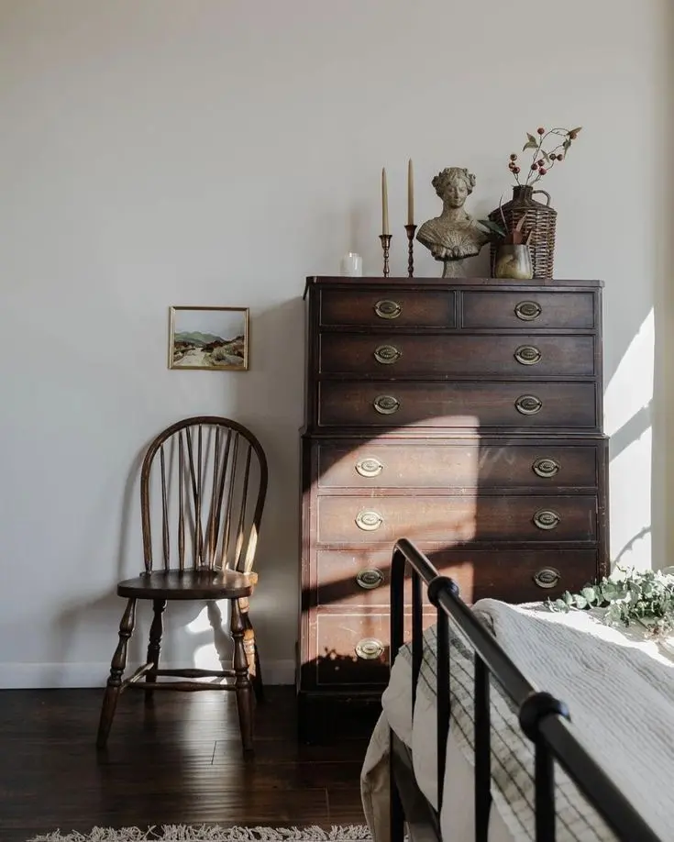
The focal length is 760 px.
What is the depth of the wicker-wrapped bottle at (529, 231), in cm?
289.6
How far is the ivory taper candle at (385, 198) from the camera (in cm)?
293.4
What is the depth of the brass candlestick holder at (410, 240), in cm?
296.7
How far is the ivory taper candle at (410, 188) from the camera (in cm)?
294.5
